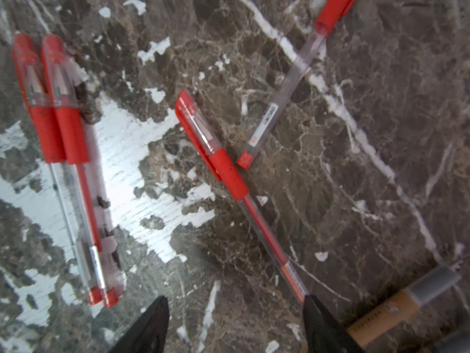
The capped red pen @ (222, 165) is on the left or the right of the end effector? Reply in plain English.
To grasp the capped red pen @ (222, 165), the jaws have to slide left.
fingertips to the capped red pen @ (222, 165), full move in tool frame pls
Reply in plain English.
In gripper coordinates, the offset from the fingertips to the capped red pen @ (222, 165) is 1.2 cm left, 4.2 cm up and 4.3 cm forward.
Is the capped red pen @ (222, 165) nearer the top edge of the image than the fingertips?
Yes.
